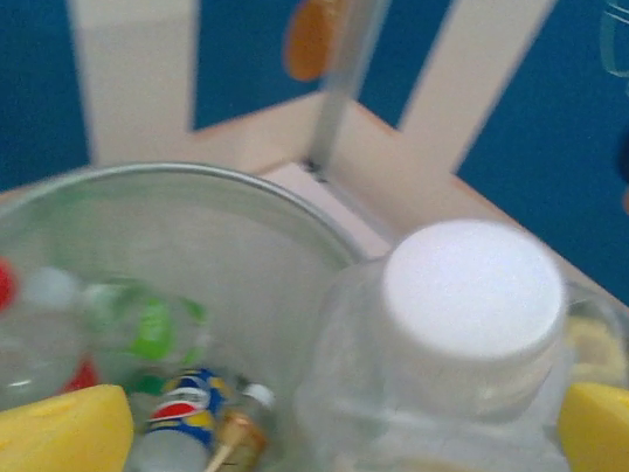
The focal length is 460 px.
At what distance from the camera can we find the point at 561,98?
0.538 meters

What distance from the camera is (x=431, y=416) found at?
0.105 m

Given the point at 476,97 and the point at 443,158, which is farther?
the point at 443,158

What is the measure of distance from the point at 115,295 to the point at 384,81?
1.707ft

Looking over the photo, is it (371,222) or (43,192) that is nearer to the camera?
(43,192)

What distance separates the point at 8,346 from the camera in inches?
10.01

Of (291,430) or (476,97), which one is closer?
(291,430)

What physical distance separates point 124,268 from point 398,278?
1.045ft

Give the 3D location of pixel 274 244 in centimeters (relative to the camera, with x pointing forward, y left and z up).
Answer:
(36.4, 3.1, -0.7)

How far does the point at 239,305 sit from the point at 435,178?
0.419 m

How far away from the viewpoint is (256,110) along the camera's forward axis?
669 mm

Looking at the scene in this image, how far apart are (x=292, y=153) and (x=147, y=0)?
1.309ft

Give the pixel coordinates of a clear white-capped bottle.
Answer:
(471, 309)

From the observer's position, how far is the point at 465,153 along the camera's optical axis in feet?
2.152

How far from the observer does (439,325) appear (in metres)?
0.088

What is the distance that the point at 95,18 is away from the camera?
0.422 metres

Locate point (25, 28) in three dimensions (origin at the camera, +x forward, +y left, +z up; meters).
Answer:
(0.389, 0.239, 0.172)

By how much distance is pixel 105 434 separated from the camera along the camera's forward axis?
0.088 m
